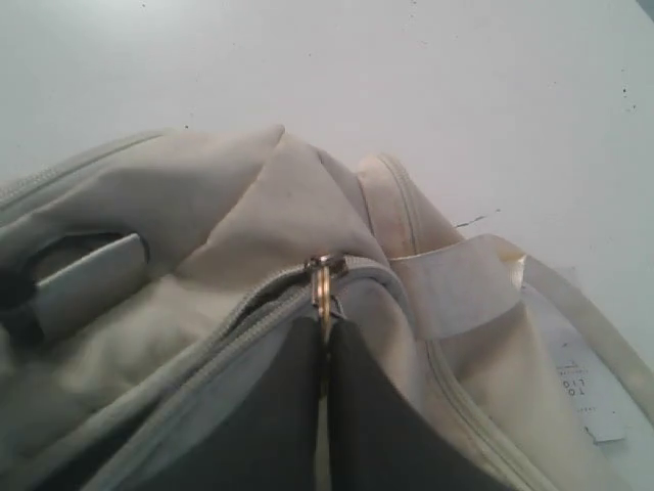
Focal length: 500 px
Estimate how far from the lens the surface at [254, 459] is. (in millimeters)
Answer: About 65 millimeters from the camera.
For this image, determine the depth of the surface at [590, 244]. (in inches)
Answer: Close to 13.9 inches.
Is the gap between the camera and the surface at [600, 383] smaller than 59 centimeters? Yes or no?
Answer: Yes.
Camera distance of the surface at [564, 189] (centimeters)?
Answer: 37.2 centimeters or so.
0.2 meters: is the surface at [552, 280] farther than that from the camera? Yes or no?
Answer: Yes.
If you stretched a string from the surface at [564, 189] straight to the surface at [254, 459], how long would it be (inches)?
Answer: The distance is about 14.3 inches.
